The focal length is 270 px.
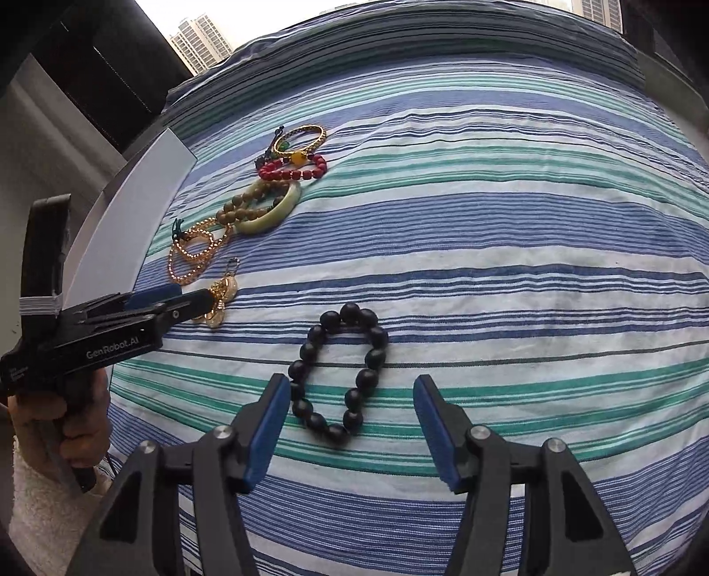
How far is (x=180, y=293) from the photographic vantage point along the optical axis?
8.77 inches

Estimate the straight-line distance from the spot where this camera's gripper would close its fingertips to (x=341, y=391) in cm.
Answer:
3.1

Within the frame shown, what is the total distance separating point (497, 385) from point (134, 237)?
456mm

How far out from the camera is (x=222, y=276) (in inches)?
9.13

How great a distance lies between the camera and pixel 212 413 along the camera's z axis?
177 mm

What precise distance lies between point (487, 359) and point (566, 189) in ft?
0.518

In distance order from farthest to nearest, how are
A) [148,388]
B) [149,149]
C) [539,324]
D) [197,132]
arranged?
1. [197,132]
2. [149,149]
3. [148,388]
4. [539,324]

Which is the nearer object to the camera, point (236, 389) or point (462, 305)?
point (462, 305)

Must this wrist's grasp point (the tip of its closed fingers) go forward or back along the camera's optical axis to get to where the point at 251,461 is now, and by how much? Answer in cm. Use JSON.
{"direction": "back", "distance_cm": 6.2}

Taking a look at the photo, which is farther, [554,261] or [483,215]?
[483,215]

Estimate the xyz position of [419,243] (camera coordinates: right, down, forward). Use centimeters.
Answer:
(4.5, -4.1, 17.7)

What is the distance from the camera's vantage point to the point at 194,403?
7.29 inches

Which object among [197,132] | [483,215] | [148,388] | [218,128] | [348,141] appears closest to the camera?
[483,215]

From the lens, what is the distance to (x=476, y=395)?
129 mm

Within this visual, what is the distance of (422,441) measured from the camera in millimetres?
129

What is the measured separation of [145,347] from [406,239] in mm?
180

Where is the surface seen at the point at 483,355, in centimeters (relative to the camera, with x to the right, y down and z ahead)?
(7.2, 2.8, 13.7)

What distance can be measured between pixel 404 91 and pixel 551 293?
12.40 inches

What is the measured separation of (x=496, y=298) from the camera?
14.6 cm

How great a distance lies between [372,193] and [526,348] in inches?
6.39

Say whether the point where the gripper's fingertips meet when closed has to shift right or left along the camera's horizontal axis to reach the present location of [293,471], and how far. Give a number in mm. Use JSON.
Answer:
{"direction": "left", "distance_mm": 37}

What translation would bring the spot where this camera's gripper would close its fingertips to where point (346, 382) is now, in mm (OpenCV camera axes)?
(-5, 9, 27)

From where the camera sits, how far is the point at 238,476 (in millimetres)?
60

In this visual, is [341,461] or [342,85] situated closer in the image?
[341,461]

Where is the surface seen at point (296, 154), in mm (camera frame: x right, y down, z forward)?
(-60, -163, 258)

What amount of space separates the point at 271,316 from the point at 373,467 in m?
0.125

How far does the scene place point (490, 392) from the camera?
0.127m
